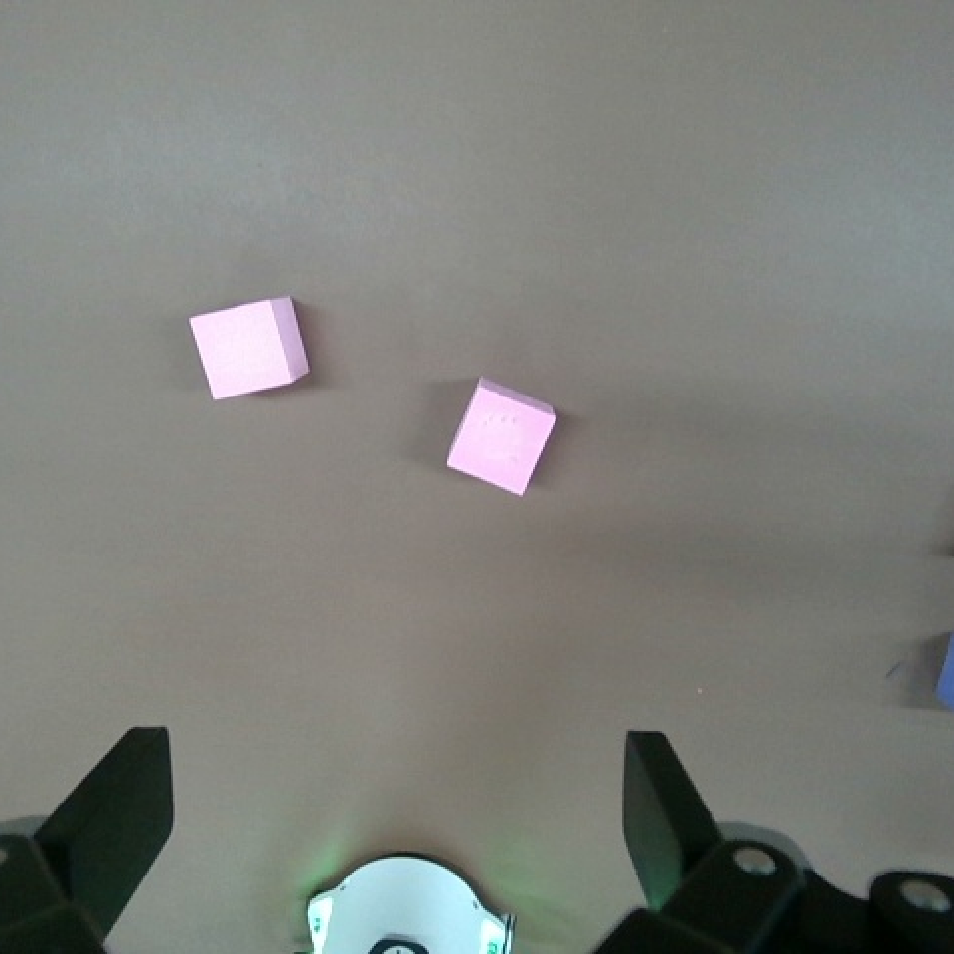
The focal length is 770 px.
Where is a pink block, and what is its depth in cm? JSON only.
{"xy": [251, 348], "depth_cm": 54.6}
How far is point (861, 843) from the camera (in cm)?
69.2
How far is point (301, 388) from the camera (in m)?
0.61
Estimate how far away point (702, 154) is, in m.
0.55
